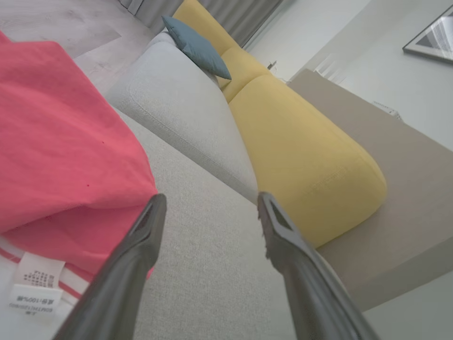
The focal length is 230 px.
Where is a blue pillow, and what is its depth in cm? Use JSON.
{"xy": [197, 45], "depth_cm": 156.5}
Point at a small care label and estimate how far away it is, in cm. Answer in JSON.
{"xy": [35, 282], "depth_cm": 13.3}
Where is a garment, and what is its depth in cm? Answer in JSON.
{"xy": [2, 137], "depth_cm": 11.8}
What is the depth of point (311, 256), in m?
0.070
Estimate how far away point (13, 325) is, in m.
0.128
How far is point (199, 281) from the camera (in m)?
0.269
